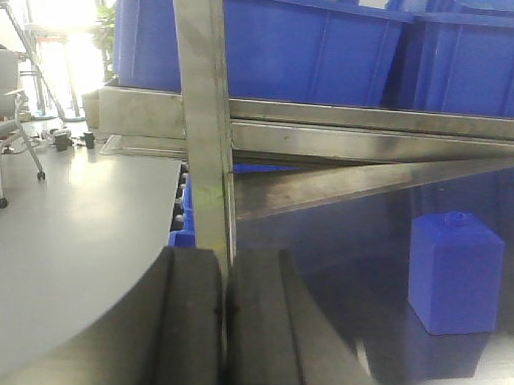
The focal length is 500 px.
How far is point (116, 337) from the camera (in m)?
0.079
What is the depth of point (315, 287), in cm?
40.4
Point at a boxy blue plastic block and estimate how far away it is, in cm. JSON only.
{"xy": [468, 64], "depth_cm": 75.1}
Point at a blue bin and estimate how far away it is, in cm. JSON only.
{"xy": [300, 49], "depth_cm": 78.2}
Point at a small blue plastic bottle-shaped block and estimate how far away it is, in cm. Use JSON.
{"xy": [457, 252], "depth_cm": 31.7}
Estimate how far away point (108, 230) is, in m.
2.296
